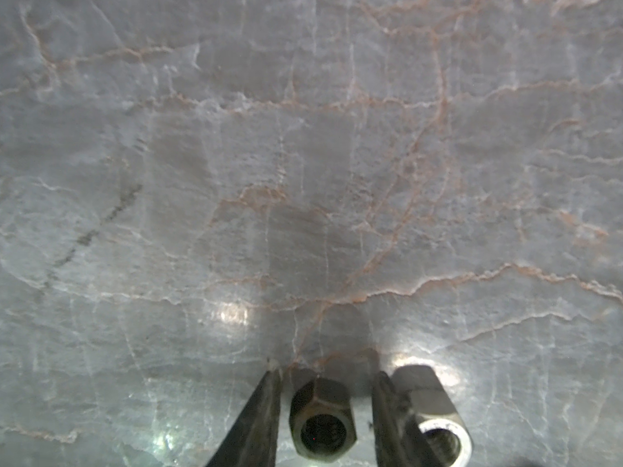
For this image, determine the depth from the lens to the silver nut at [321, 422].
9.1 centimetres

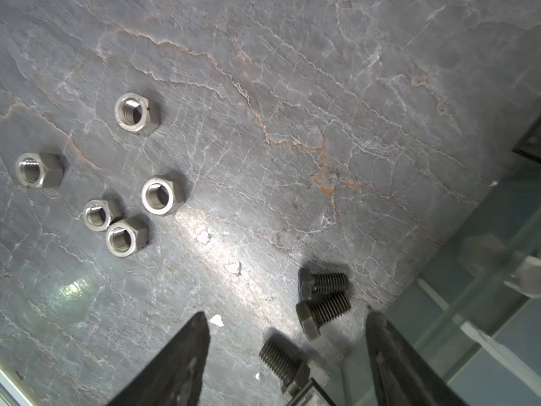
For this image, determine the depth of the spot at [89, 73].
16.7 centimetres

